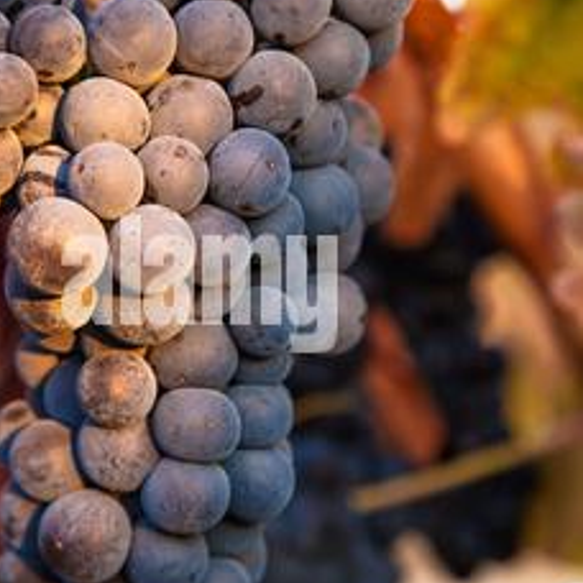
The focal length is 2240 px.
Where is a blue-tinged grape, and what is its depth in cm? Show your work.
Pixel: (57, 244)
Edge pixels: (11, 228), (106, 262)
Size in the image = √((106 − 11)² + (262 − 228)²) = 101 px
Real size ≈ 1.5 cm
Depth = focal length × real size / size in the image = 2240 × 1.5 / 101 = 33.3 cm
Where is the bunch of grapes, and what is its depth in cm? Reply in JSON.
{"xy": [149, 259], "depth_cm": 33.8}
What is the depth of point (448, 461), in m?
0.640
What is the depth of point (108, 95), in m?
0.344
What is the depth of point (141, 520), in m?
0.361
